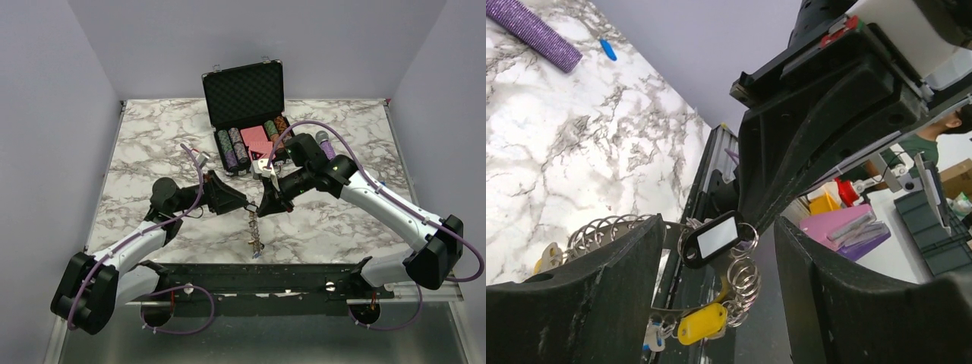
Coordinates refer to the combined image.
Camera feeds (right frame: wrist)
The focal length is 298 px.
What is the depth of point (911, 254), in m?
2.309
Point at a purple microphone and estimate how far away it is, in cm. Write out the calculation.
Position in the image: (531, 34)
Endpoints: (524, 42), (541, 19)
Size in the image = sqrt((541 - 524)^2 + (42 - 19)^2) = 29 px
Actual size: about 4.0 cm
Distance from the camera = focal length * actual size / size in the image = 298 * 4.0 / 29 = 41.1 cm
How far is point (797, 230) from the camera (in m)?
0.122
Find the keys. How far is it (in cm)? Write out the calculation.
Position in the image: (702, 325)
Endpoints: (696, 310), (708, 337)
Size in the image = sqrt((708 - 696)^2 + (337 - 310)^2) = 30 px
Actual size: about 2.2 cm
Distance from the camera = focal length * actual size / size in the image = 298 * 2.2 / 30 = 21.9 cm
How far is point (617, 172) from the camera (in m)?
0.431
